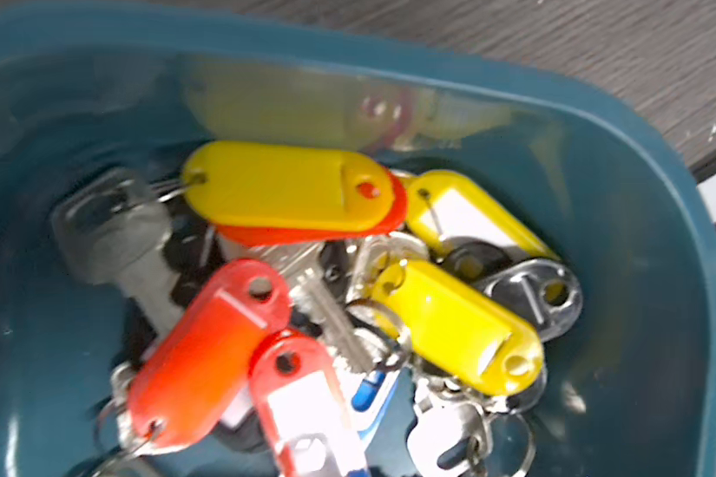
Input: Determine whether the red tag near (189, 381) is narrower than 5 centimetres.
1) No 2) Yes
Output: 2)
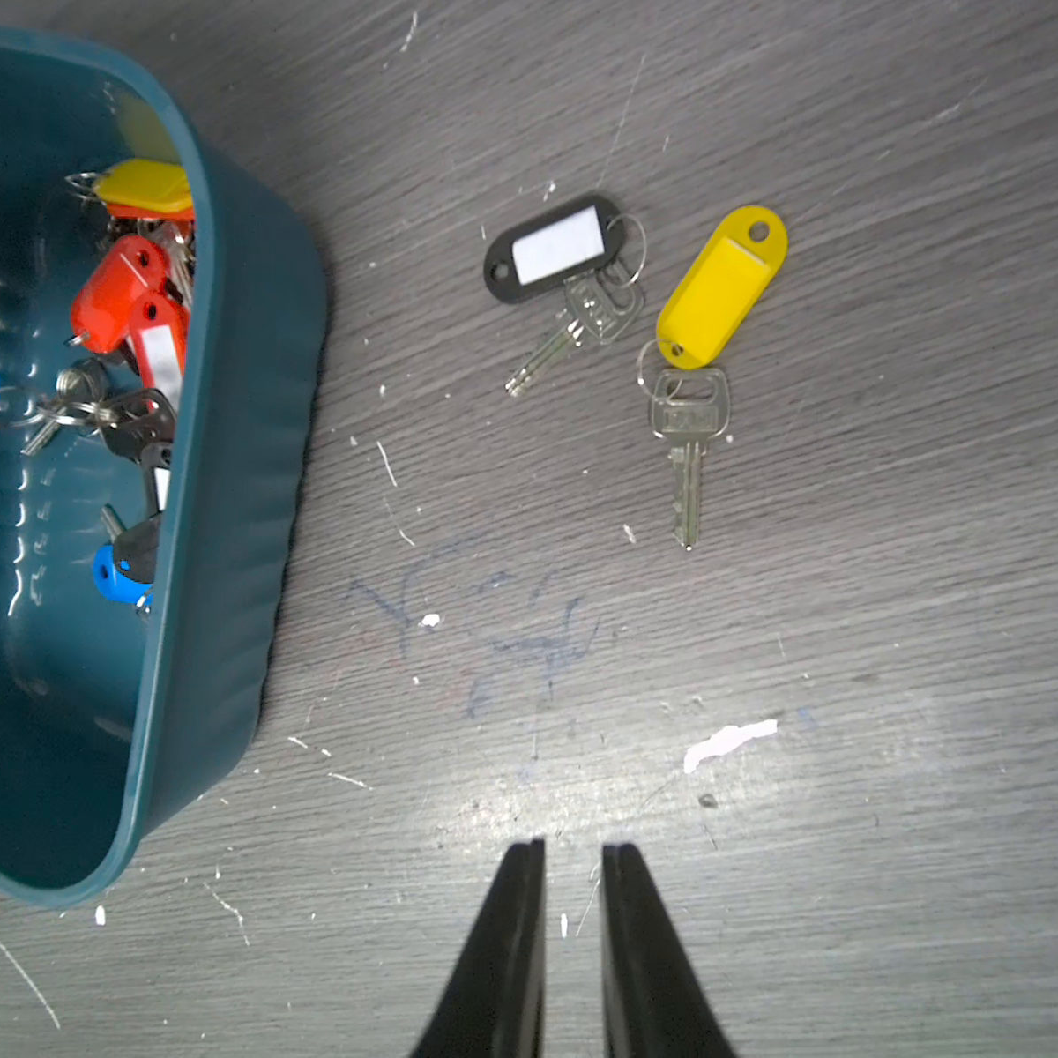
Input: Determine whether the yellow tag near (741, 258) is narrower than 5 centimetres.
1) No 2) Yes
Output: 2)
